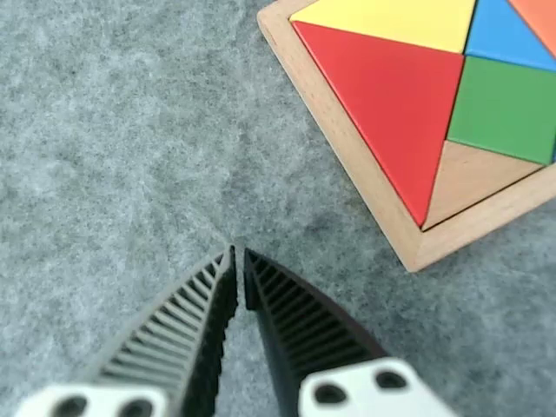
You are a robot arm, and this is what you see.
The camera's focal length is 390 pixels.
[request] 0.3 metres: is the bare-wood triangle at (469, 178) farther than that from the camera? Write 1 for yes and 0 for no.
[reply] 0
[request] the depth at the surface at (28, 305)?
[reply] 0.159 metres.
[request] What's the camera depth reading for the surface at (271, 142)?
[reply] 0.162 metres.
